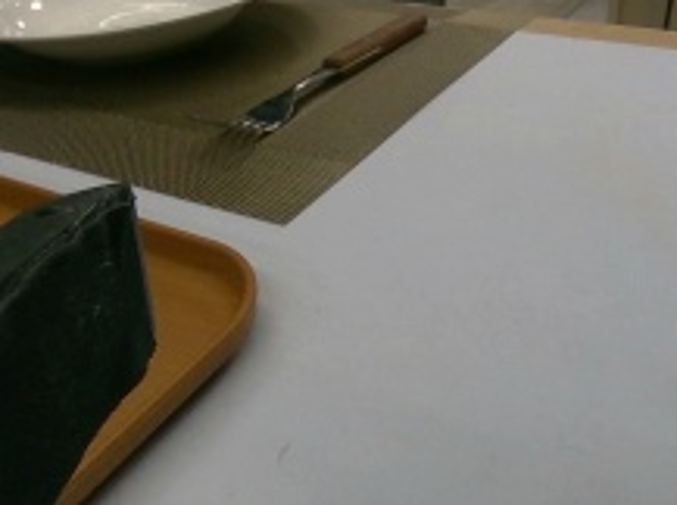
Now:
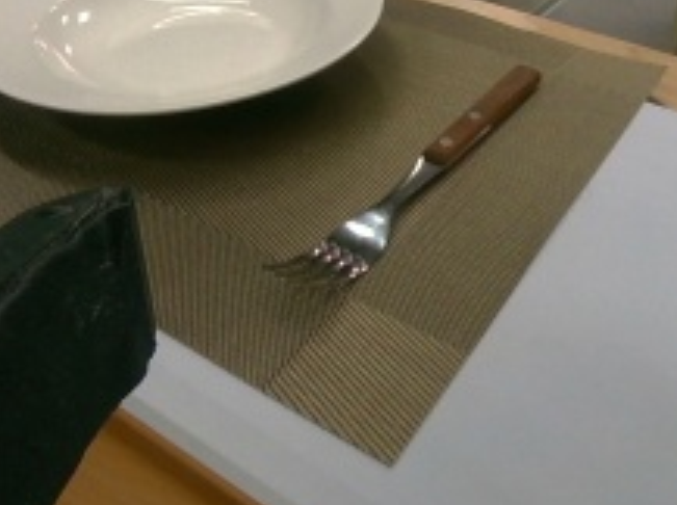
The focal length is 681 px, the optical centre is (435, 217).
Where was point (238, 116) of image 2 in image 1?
[170, 64]
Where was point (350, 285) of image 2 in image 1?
[260, 139]
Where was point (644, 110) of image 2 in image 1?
[516, 35]
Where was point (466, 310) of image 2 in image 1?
[356, 144]
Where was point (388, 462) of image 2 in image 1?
[282, 222]
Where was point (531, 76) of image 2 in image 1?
[418, 18]
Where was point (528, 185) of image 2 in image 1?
[414, 79]
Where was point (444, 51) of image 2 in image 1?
[349, 18]
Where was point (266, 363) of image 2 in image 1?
[186, 182]
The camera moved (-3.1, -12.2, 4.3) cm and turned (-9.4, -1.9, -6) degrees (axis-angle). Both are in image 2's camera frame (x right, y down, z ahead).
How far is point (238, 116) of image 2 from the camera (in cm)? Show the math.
Same point in image 1: (170, 64)
Lens distortion: small
Corrected for the turn = (170, 64) rotated by (9.4, 1.9, 6) degrees = (206, -84)
Parallax in y = -84 − 116 = -200 px
Pixels from centre = -84 − 217 = -301 px
Depth = (focal length × move down − pixels from centre × move ahead) ÷ parallax = (681 × (-12.2) − (-301) × 4.3) ÷ (-200) = (-8308.2 − (-1294.3)) ÷ (-200) = -7013.9 ÷ (-200) = 35.1 cm
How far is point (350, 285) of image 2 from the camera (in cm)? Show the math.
Same point in image 1: (260, 139)
Lens distortion: small
Corrected for the turn = (260, 139) rotated by (9.4, 1.9, 6) degrees = (293, 6)
Parallax in y = 6 − 285 = -279 px
Pixels from centre = 6 − 217 = -211 px
Depth = (focal length × move down − pixels from centre × move ahead) ÷ parallax = (681 × (-12.2) − (-211) × 4.3) ÷ (-279) = (-8308.2 − (-907.3)) ÷ (-279) = -7400.9 ÷ (-279) = 26.5 cm
